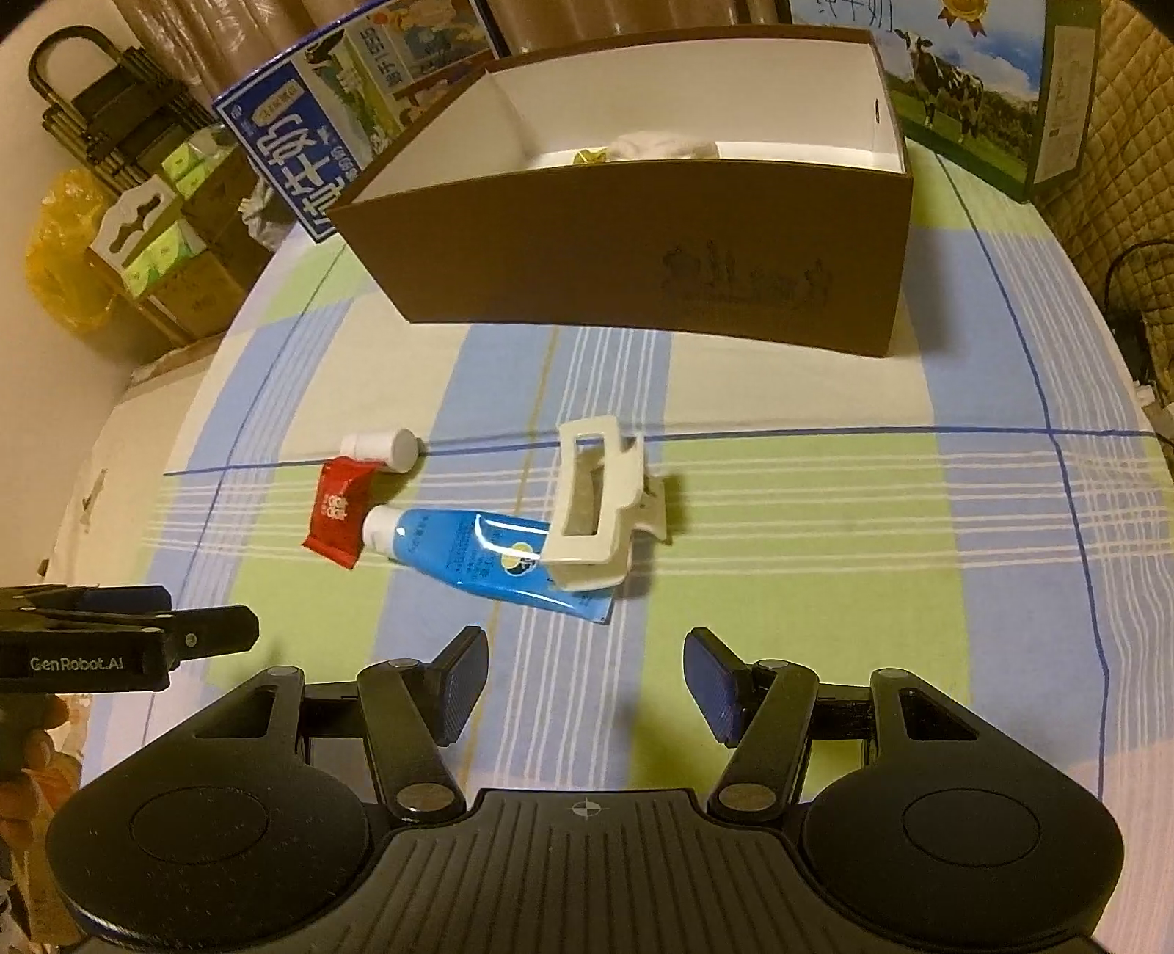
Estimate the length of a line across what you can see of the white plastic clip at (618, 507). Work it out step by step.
Physical size ≈ 5.2 cm
Edges: (555, 498), (665, 514)
Size in pixels = √((665 - 555)² + (514 - 498)²) = 111 px
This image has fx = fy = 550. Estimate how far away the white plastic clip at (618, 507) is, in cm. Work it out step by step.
Depth = focal length · physical size / size in pixels = 550 · 5.2 / 111 = 25.8 cm
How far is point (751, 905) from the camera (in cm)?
4.1
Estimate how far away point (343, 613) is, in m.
0.30
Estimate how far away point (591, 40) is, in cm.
33.6
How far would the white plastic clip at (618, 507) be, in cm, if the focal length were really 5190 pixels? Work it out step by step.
Depth = focal length · physical size / size in pixels = 5190 · 5.2 / 111 = 243.1 cm
